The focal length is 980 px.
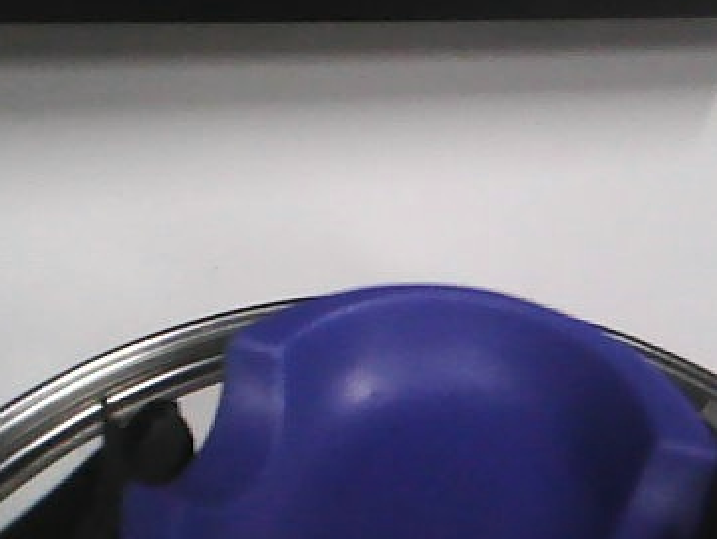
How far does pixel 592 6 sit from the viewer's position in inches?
13.97

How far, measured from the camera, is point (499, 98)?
430 mm

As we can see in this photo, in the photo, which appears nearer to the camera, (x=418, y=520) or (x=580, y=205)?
(x=418, y=520)

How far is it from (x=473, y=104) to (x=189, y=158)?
12.7cm

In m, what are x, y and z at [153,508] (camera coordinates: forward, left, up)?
(0.099, 0.020, -0.023)

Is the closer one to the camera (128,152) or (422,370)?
(422,370)

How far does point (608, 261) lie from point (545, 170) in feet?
0.221

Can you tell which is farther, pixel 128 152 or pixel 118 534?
pixel 128 152

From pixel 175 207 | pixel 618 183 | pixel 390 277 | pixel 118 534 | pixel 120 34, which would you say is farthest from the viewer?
pixel 618 183

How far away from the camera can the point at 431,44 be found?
0.407 meters

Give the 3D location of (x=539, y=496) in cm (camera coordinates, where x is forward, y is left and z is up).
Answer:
(10.5, -1.9, -2.4)

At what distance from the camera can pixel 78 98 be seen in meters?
0.361

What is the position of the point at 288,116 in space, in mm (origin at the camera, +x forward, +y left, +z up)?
(395, 28, 62)

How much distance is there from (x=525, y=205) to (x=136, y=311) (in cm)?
18.2

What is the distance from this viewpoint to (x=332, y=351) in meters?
0.112

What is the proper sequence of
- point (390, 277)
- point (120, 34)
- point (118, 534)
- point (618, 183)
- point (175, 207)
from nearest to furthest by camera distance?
point (118, 534) → point (120, 34) → point (175, 207) → point (390, 277) → point (618, 183)

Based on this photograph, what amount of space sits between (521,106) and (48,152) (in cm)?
20.1

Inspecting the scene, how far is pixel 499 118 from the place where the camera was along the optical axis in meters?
0.433

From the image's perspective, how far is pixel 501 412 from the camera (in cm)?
11.2

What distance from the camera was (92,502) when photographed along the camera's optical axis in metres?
0.090

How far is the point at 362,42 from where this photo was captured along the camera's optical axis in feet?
1.296

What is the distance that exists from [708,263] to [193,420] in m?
0.399

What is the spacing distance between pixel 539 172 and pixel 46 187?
21.6 cm
